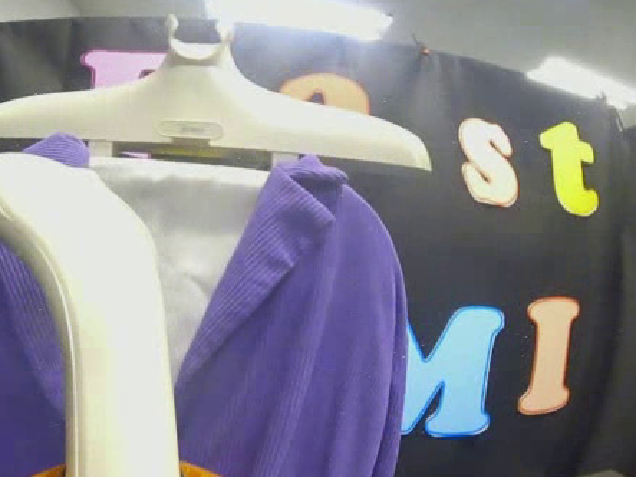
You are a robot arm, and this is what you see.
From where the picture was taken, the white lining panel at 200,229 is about 29.8 cm away.
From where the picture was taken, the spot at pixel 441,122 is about 107.4 cm away.
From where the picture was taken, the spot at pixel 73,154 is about 27.9 cm away.
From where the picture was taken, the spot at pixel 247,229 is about 28.9 cm away.
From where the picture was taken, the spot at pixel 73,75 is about 85.9 cm away.
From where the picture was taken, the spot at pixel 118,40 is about 89.7 cm away.
